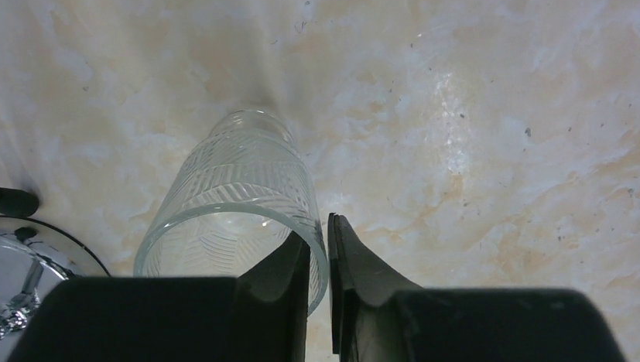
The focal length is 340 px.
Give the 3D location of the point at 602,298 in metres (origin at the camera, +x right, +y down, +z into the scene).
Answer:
(0.211, 0.088, 0.245)

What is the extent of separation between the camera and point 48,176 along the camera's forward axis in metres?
0.237

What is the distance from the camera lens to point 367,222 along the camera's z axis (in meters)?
0.235

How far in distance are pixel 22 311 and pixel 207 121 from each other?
20.6cm

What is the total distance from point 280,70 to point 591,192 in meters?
0.221

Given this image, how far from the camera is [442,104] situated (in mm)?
208

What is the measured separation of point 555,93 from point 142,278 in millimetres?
242

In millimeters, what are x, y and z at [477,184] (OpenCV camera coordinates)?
(106, 2, 222)

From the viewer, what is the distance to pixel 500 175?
0.220m

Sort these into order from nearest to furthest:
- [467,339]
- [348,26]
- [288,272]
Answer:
[467,339], [288,272], [348,26]

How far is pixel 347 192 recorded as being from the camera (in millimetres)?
229

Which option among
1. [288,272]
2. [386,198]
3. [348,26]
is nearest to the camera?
[288,272]

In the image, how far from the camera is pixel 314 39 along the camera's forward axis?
0.654 feet

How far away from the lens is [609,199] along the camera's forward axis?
221 mm

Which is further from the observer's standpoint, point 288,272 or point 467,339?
point 288,272

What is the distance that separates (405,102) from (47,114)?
235 millimetres

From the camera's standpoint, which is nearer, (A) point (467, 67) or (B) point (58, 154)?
(A) point (467, 67)

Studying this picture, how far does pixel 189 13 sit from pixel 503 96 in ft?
0.647

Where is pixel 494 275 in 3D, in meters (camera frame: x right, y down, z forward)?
(0.129, 0.070, 0.243)

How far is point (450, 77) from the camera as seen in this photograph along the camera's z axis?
0.663 feet

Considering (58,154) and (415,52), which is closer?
(415,52)

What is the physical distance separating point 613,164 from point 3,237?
419 millimetres

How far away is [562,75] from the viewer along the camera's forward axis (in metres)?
0.198
